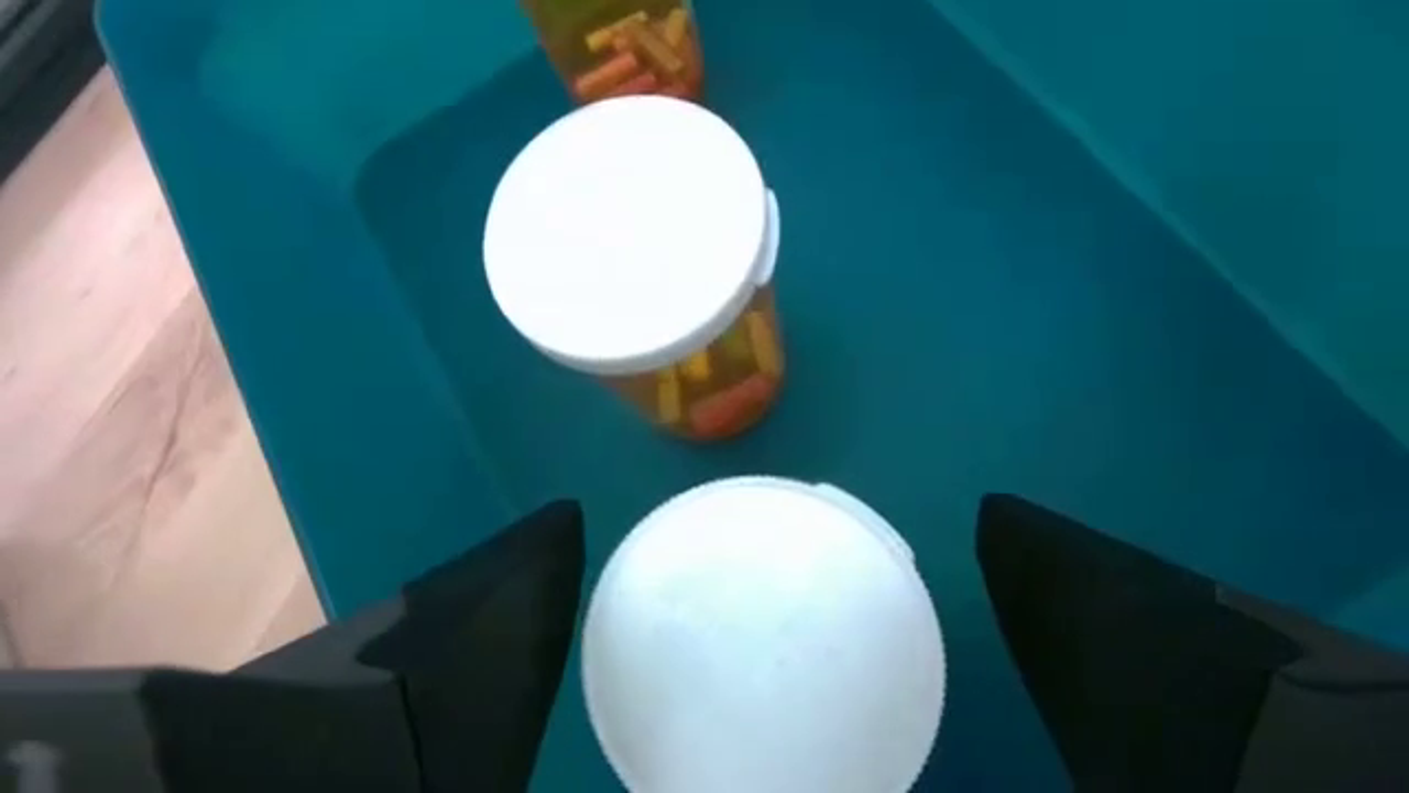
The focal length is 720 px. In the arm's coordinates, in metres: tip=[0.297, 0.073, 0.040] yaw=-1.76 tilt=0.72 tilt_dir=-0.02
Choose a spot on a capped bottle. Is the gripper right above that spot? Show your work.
Capped bottle: at (758, 639)
Spot straight below the gripper: (776, 528)
Offset right in the image ≈ -0.001 m
Offset up in the image ≈ -0.016 m
Image right, in the arm's axes = (cos(yaw), sin(yaw)) = (cos(-1.76), sin(-1.76)) = (-0.188, -0.982)
Image up, in the arm's axes = (-sin(yaw), cos(yaw)) = (0.982, -0.188)
Move = offset right * image right + offset up * image up = -0.001 * (-0.188, -0.982) + (-0.016) * (0.982, -0.188) = (-0.016, 0.004) m
New position = tip + move = (0.297, 0.073) + (-0.016, 0.004) = (0.281, 0.077) m
Distance to move = sqrt((-0.016)^2 + 0.004^2) = 0.016 m
Lined up (within 0.02 m)? 0.016 < 0.02, so yes
